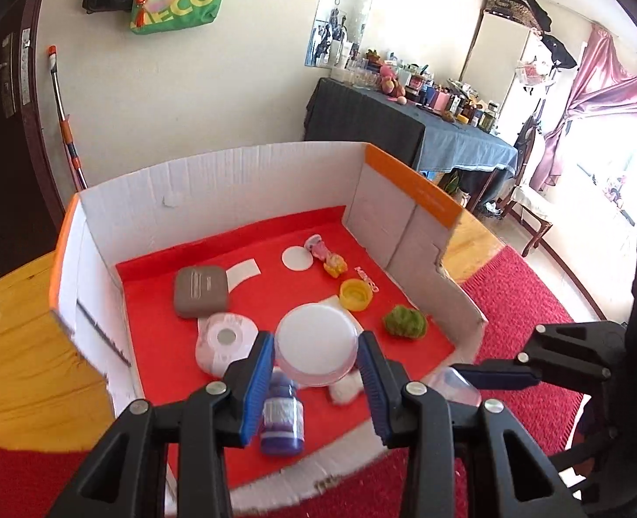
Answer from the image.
Which is the closer of the two, pixel (118, 196) or pixel (424, 162)?
A: pixel (424, 162) B: pixel (118, 196)
B
Which is the closer of the two, pixel (408, 296) or pixel (455, 222)?
A: pixel (408, 296) B: pixel (455, 222)
B
Which is the closer of the two, pixel (391, 370) or pixel (130, 300)?
A: pixel (130, 300) B: pixel (391, 370)
B
Depth of pixel (215, 121) from the viewer?
A: 98.3 centimetres B: 144.4 centimetres
A
Q: distance between pixel (391, 370) and pixel (118, 196)?
A: 38.1 centimetres B: 11.2 centimetres C: 20.7 centimetres D: 6.1 centimetres
C
Using depth, how far is pixel (455, 222) from pixel (424, 162)?
A: 79.7 centimetres B: 174.5 centimetres
A
Can you measure pixel (408, 296) to pixel (130, 300)?
A: 26.5 centimetres B: 16.4 centimetres
A
